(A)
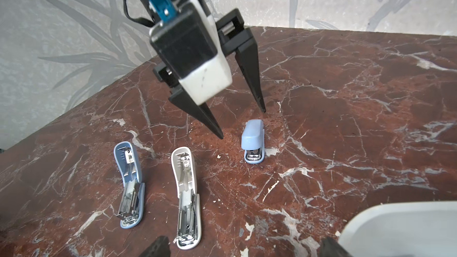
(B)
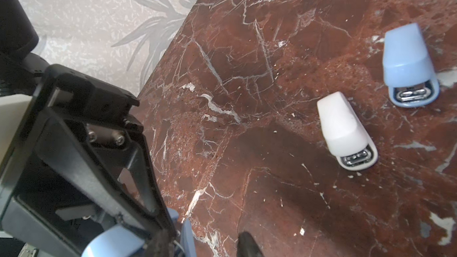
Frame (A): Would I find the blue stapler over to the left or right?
Left

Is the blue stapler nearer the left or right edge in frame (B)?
Right

